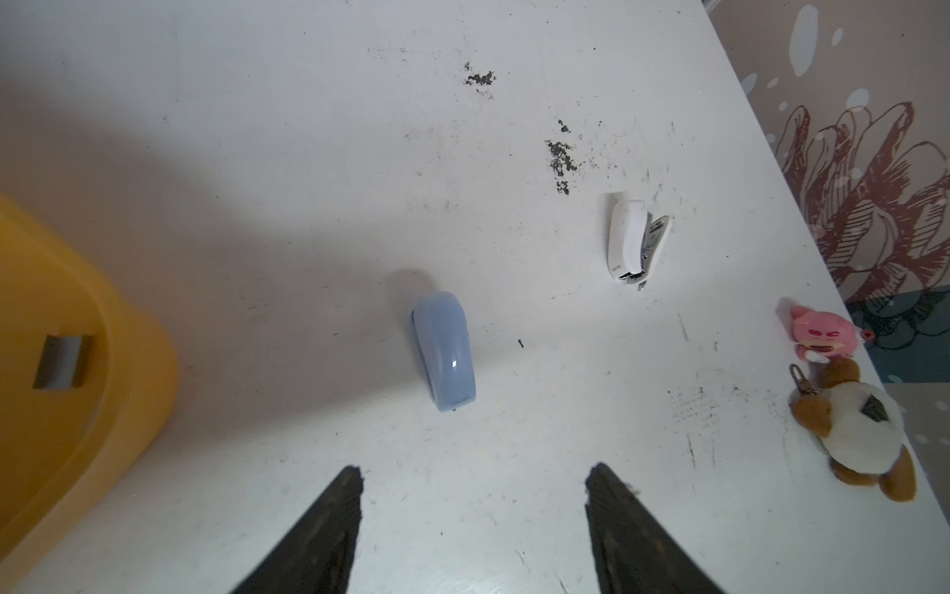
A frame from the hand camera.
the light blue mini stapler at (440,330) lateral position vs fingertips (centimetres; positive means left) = 1.5
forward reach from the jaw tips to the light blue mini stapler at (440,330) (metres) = 0.085
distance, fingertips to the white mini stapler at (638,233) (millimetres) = 217
